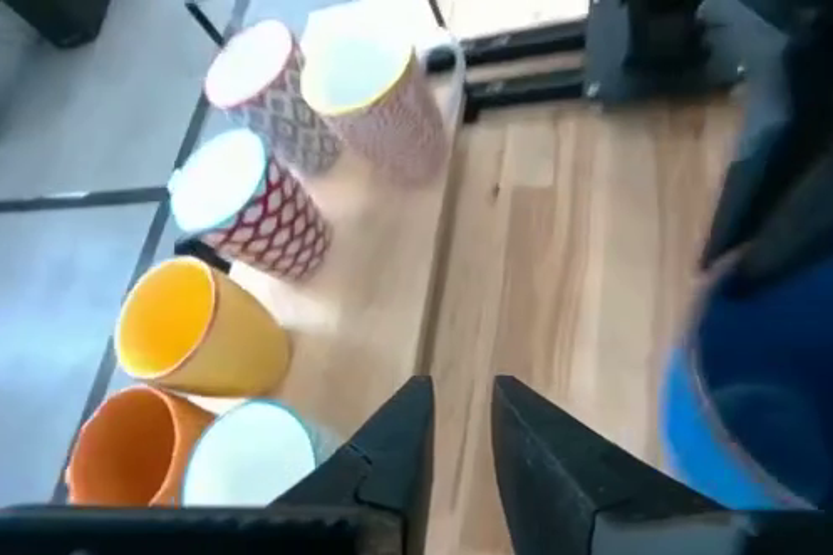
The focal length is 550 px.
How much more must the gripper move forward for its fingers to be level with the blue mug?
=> The blue mug is 6.7 centimetres ahead.
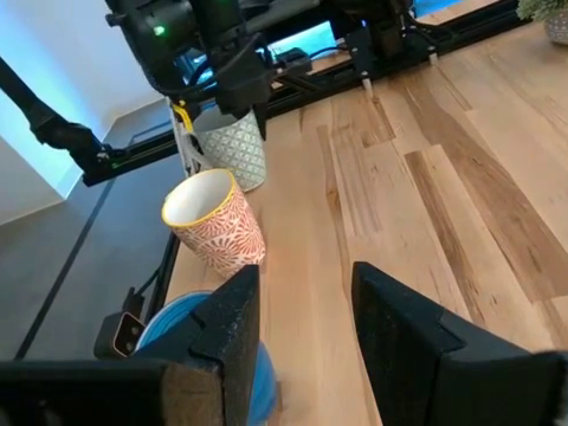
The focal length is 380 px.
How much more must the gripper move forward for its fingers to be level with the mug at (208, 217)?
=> The mug at (208, 217) is 24.6 centimetres ahead.
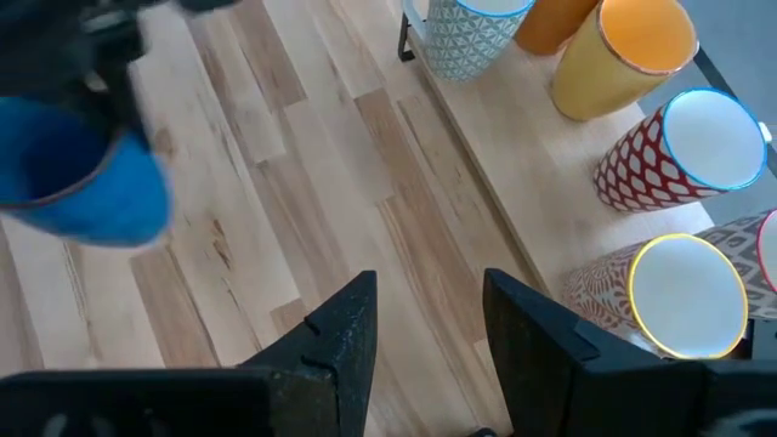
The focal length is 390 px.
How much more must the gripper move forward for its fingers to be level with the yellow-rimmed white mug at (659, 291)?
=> The yellow-rimmed white mug at (659, 291) is 12.7 centimetres ahead.
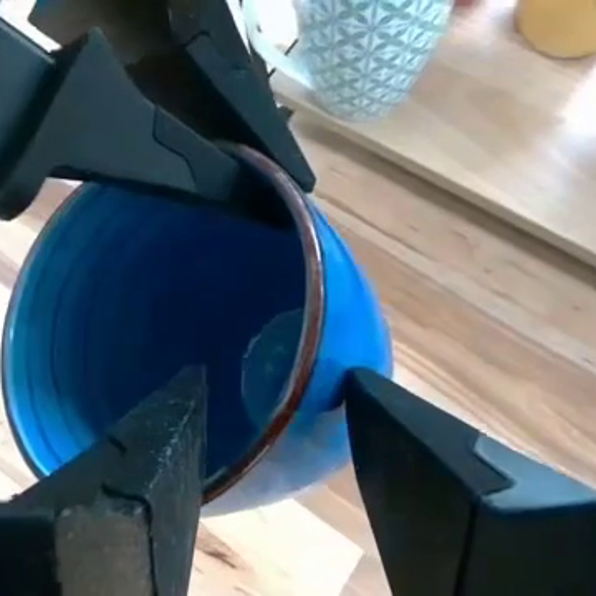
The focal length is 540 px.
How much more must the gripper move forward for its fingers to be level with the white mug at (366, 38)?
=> The white mug at (366, 38) is 19.0 centimetres ahead.
